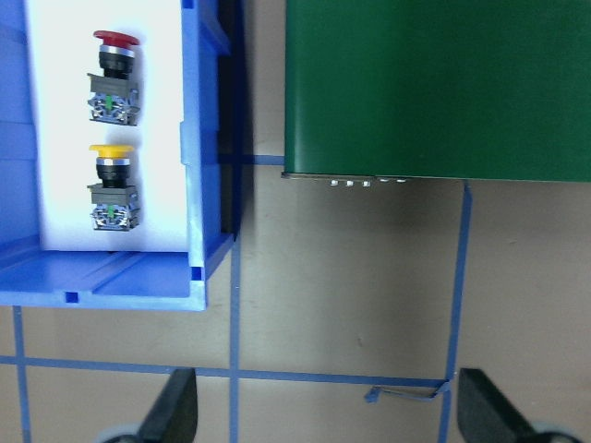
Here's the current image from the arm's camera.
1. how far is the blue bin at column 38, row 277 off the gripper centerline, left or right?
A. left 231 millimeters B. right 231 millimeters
A. left 231 millimeters
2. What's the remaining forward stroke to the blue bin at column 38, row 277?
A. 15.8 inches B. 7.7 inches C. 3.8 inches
B. 7.7 inches
